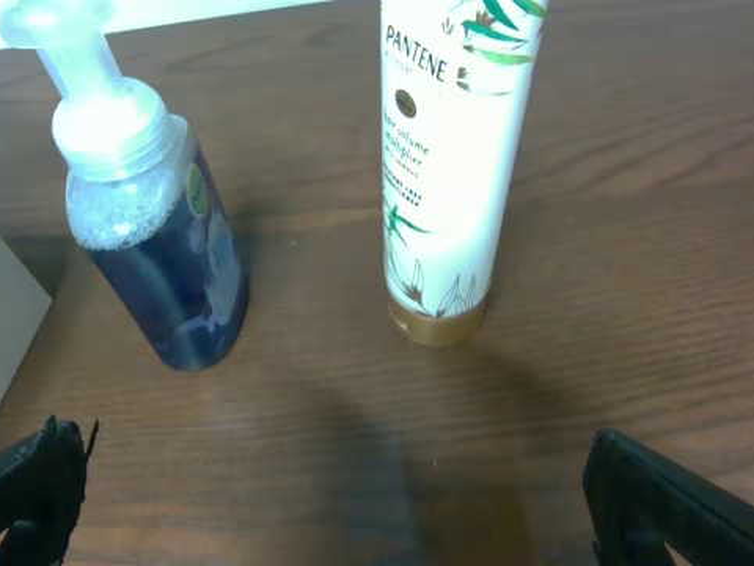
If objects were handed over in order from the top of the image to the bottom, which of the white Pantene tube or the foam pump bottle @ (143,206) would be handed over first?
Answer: The white Pantene tube.
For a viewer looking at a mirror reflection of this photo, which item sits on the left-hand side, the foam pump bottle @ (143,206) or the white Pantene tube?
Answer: The white Pantene tube.
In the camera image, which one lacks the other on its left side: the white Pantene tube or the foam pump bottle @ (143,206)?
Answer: The foam pump bottle.
